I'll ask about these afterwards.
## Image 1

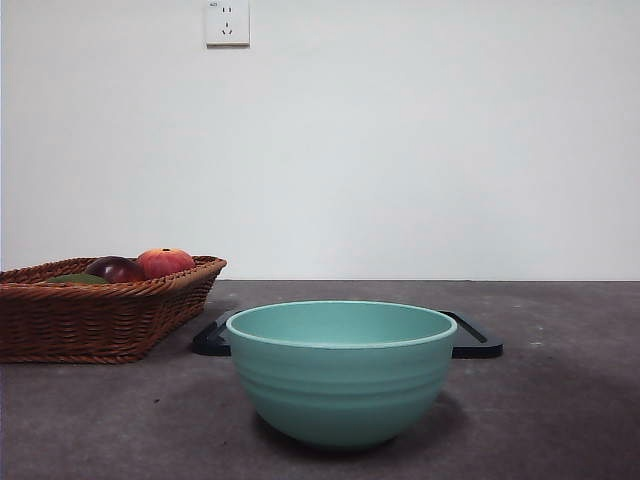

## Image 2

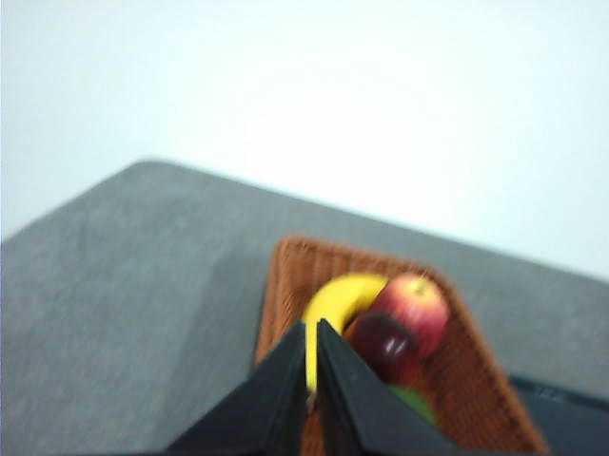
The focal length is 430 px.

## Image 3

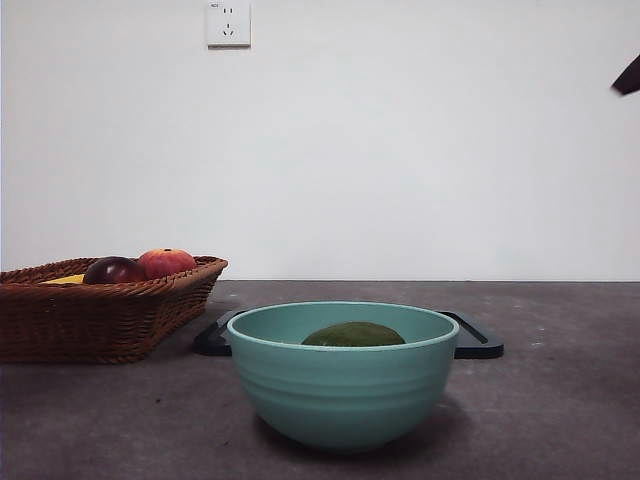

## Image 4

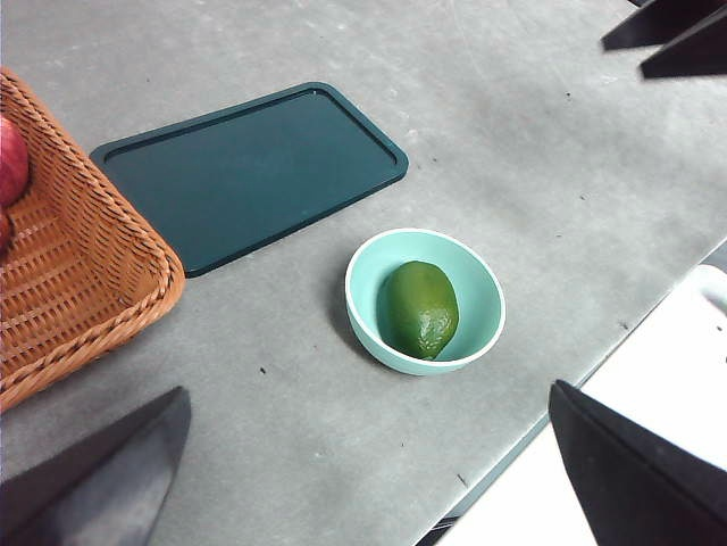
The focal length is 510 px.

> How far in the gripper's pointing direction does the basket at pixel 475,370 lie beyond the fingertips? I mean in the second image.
Approx. 19.2 cm.
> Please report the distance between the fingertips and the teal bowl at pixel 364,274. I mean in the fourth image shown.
About 28.8 cm from the teal bowl at pixel 364,274.
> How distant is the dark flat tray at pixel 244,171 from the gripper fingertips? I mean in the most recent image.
approx 40.5 cm
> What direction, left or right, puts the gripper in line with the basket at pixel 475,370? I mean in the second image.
Right!
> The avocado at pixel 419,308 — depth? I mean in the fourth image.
It's 38.2 cm away.
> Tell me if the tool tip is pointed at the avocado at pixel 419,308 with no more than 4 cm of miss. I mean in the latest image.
nope
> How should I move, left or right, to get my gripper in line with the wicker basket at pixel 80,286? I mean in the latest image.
Pretty sure it's left.
